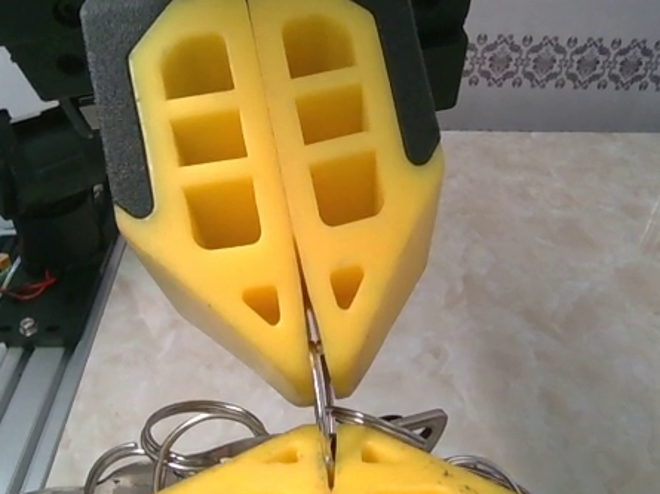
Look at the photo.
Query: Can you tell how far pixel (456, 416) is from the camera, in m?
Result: about 0.404 m
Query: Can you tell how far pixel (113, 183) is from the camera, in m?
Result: about 0.086 m
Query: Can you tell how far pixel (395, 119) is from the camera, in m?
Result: about 0.089 m
